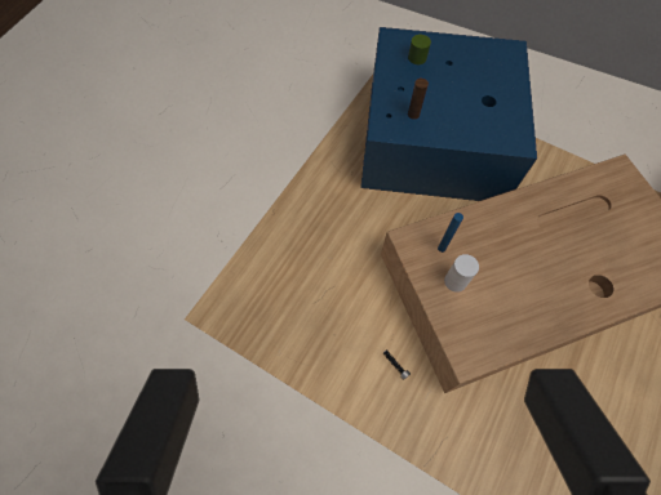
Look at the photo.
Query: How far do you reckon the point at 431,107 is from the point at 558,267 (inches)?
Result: 6.1 inches
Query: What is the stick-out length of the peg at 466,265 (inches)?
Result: 1.1 inches
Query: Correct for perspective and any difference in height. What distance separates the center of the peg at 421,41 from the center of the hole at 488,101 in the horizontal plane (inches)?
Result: 2.8 inches
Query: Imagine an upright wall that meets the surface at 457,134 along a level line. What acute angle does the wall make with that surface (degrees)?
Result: 90 degrees
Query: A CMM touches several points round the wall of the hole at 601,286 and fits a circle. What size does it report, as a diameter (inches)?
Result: 0.7 inches
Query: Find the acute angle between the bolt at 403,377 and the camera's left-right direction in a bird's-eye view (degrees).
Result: 51 degrees
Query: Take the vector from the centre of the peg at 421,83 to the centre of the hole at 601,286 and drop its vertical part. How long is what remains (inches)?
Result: 7.3 inches
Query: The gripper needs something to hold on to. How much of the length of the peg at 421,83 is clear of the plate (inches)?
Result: 1.3 inches
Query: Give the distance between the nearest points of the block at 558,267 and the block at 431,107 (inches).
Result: 0.3 inches
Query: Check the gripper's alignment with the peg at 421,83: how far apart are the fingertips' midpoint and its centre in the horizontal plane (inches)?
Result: 9.6 inches
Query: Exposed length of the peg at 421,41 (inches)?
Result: 0.7 inches
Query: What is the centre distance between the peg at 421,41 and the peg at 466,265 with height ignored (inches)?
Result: 7.6 inches
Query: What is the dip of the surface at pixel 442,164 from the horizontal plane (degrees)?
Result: 90 degrees
